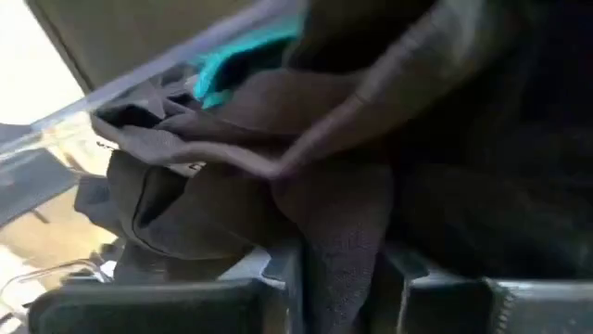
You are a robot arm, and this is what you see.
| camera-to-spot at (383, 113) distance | 7.5 cm |
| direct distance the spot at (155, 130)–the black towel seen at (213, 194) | 3.4 cm |
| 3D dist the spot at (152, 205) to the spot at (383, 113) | 9.5 cm |
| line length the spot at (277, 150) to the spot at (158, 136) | 4.5 cm |
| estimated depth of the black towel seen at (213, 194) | 10.1 cm |
